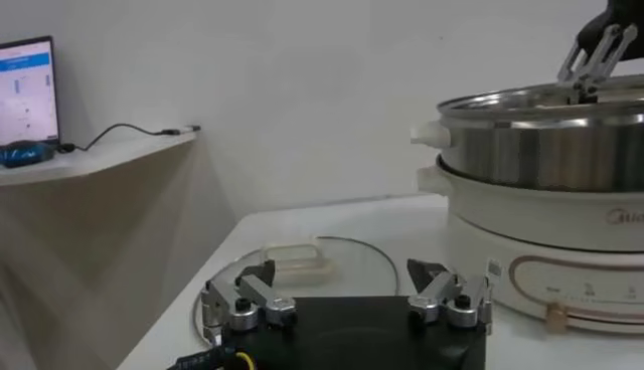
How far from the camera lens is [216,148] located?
0.761 meters

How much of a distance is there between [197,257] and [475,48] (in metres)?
0.797

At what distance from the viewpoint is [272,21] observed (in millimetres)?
673

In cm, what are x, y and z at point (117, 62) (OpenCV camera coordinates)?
(-46.3, -27.9, 72.9)

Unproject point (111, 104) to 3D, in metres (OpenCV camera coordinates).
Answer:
(-0.494, -0.194, 0.757)

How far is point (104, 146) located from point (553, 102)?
2.703ft

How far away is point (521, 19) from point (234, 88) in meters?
0.592

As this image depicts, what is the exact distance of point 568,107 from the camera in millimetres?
259

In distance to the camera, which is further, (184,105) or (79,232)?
(79,232)

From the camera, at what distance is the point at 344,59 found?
682mm

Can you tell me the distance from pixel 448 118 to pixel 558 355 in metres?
0.252

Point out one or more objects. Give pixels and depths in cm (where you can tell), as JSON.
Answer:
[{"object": "steamer", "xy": [533, 151], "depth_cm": 28.4}, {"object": "cover", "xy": [294, 258]}]

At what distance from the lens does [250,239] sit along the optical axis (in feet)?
2.096

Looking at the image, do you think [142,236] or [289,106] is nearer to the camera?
[289,106]

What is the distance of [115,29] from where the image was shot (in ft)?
2.327

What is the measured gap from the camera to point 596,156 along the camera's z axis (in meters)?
0.258

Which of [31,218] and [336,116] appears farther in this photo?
[31,218]

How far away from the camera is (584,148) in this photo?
10.26 inches
